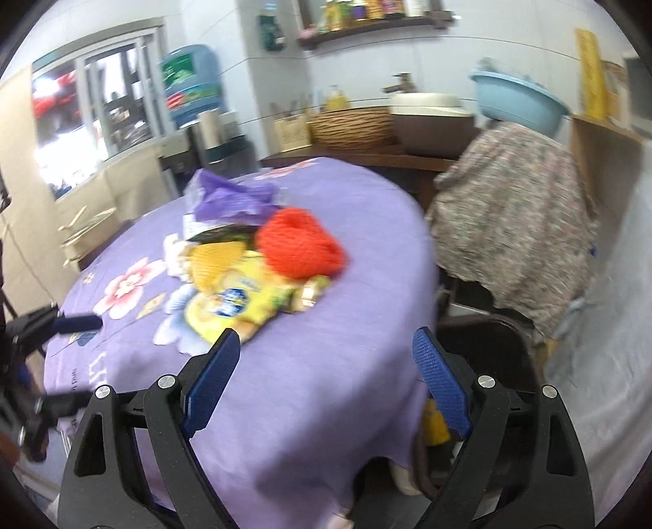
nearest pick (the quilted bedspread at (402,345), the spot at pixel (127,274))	Not in the image.
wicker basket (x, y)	(351,124)
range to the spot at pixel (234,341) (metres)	0.105
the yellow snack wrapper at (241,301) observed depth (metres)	0.236
